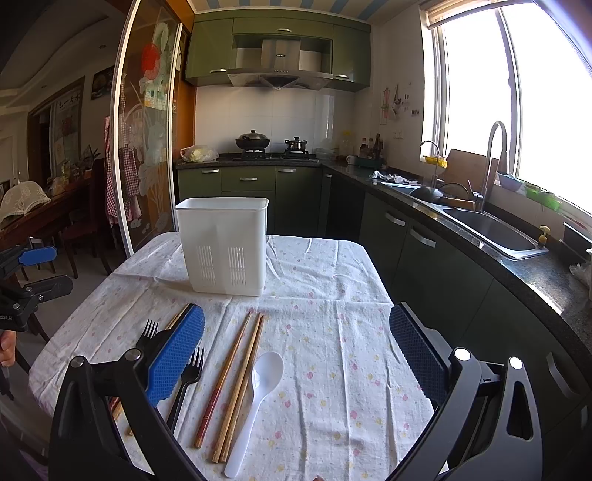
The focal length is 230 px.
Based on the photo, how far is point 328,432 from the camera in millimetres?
177

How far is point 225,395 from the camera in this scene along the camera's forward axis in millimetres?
214

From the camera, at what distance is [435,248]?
1.957 ft

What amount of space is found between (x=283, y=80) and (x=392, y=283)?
6.536 ft

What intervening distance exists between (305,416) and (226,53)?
2412mm

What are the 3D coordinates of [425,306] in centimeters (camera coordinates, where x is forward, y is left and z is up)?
(63.6, -43.0, -20.3)

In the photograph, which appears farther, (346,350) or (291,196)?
(291,196)

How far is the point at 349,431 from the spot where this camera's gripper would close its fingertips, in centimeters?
18.0

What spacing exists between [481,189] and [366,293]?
2.804 ft

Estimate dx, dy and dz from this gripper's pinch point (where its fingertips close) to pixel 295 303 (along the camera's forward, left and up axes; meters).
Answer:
(0.241, -0.001, -0.062)

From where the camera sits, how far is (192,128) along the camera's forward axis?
2056 millimetres

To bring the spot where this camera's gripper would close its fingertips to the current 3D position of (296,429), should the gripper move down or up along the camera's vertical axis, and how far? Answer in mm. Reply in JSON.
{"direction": "down", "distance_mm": 159}

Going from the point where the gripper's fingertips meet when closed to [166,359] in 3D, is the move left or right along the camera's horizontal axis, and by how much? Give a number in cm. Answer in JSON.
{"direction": "left", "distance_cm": 4.9}

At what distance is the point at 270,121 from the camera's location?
2175mm

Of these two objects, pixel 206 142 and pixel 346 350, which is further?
pixel 206 142

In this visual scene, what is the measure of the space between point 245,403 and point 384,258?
0.863 metres

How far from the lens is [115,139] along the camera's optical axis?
81.3 cm

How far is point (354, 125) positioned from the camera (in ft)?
7.348

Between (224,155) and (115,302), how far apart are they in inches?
82.13

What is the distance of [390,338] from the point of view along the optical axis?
30.3 centimetres

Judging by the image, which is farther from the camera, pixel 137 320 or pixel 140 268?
pixel 140 268

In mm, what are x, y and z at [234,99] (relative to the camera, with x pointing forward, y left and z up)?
(2006, 636, 1538)

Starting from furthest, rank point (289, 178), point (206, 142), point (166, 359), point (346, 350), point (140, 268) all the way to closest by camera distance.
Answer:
point (206, 142) > point (289, 178) > point (140, 268) > point (346, 350) > point (166, 359)

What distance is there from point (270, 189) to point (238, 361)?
5.919 feet

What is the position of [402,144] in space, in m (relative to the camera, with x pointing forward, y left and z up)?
(1.571, -0.874, 0.811)

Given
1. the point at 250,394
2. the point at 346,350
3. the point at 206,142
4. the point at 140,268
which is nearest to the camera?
the point at 250,394

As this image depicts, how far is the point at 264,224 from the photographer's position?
337mm
